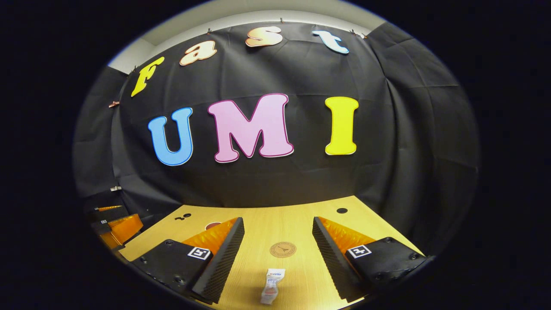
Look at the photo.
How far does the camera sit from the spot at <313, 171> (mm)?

646

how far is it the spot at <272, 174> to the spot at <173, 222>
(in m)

0.615

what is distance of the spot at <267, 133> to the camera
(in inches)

22.6

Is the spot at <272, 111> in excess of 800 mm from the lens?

no

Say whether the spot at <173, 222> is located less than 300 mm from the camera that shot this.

no

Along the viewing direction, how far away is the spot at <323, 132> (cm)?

58.8

